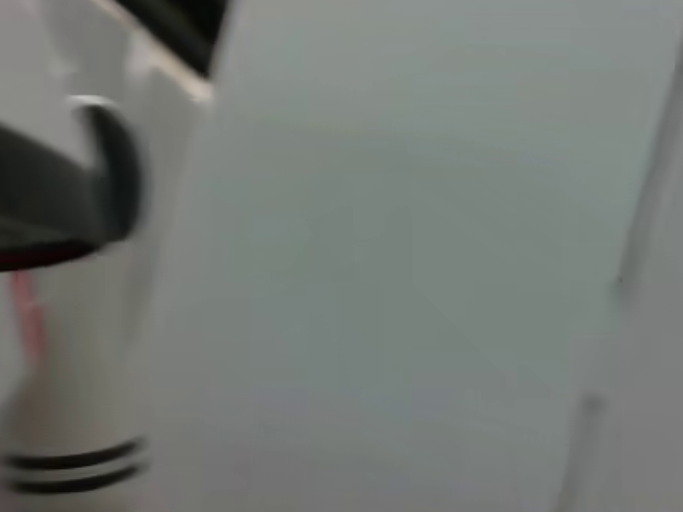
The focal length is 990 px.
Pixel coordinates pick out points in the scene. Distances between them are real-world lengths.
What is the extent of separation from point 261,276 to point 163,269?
0.089 meters

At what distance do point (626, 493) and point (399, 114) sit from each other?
0.368m

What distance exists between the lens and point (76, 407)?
0.494 meters

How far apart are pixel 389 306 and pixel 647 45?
1.010ft

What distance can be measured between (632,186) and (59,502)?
1.701 feet

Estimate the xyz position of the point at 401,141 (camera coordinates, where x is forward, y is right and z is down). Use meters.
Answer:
(0.853, 0.051, -0.098)

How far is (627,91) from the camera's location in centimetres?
81.7

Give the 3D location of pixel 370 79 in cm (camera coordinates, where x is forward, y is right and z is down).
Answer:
(86.4, 2.5, -15.3)

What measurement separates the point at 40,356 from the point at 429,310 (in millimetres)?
412

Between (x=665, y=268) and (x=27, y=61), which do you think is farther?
(x=665, y=268)

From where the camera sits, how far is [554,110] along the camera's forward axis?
828 mm

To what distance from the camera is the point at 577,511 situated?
79.3 centimetres

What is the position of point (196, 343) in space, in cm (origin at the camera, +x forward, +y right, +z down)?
(87.7, -12.5, 7.6)

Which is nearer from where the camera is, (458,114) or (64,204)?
(64,204)

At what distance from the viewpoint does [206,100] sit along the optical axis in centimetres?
92.2

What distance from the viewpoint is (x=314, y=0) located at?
882mm

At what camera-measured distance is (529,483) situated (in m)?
0.803

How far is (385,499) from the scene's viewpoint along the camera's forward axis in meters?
0.828

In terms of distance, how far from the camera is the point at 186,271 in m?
0.884

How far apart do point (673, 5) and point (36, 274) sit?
1.915 ft
